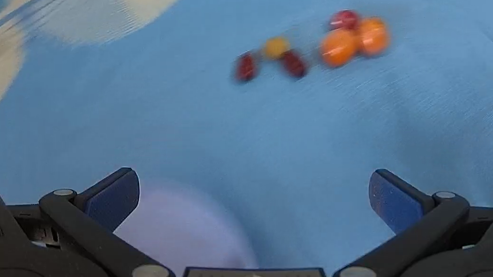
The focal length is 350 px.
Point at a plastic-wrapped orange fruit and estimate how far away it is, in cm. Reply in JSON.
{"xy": [341, 44], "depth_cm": 36.0}
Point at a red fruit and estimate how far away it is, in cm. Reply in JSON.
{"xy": [346, 18], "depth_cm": 38.2}
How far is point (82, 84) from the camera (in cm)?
41.0
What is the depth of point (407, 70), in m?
0.359
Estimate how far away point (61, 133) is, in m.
0.373
